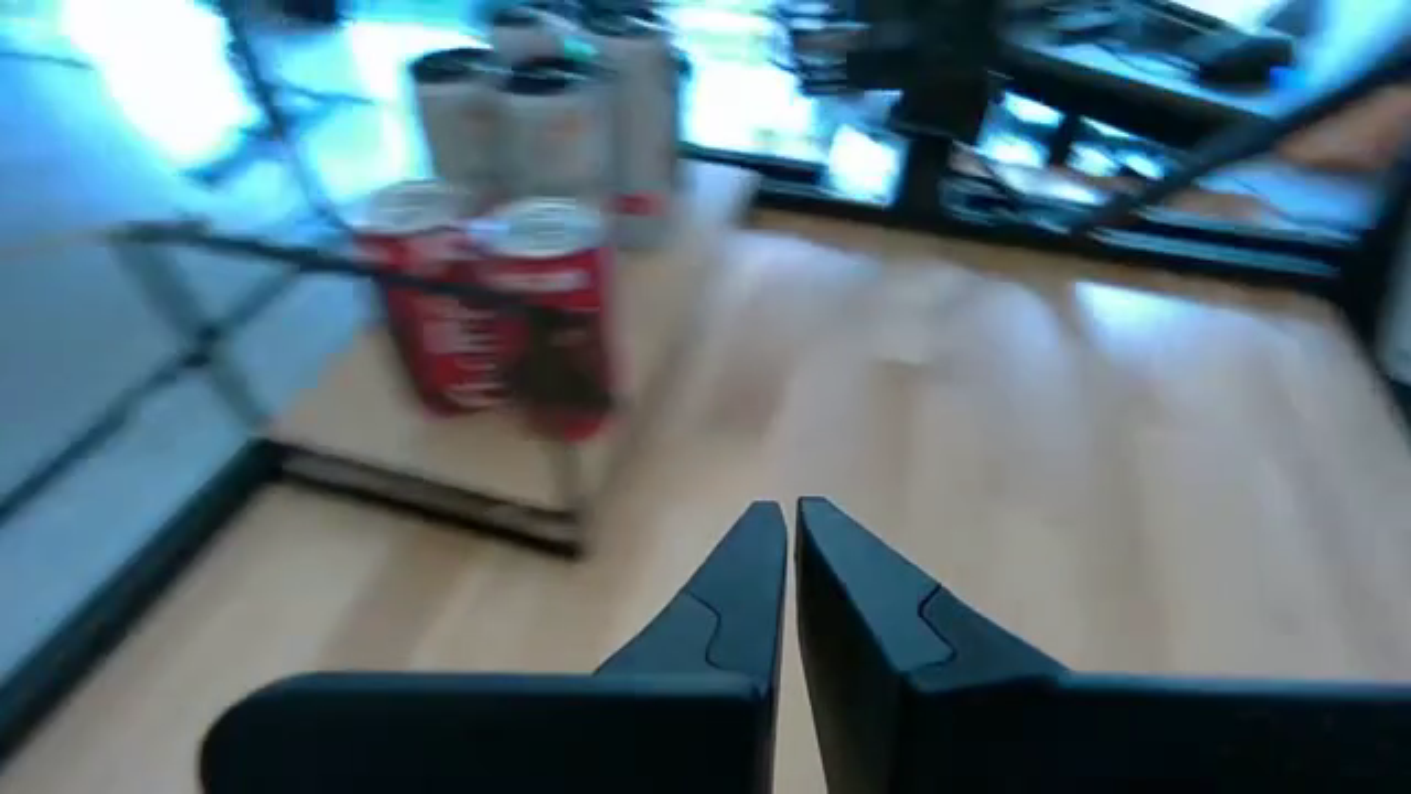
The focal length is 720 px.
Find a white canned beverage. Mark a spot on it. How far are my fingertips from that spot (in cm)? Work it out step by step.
Where the fingertips would meet: pixel (778, 529), depth: about 11.0 cm
White canned beverage: pixel (552, 89), depth: about 38.2 cm
Ahead = object depth - fingertip depth = 38.2 - 11.0 = 27.2 cm
Right of the fingertips: about -9.6 cm
Down from the fingertips: about -18.8 cm
Straight-line distance = sqrt(ahead^2 + right^2 + down^2) = sqrt(27.2^2 + (-9.6)^2 + (-18.8)^2) = 34.4 cm
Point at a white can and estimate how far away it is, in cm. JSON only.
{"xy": [633, 51], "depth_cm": 44.4}
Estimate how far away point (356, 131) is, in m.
2.836
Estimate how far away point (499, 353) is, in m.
0.382
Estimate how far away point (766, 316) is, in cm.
56.4
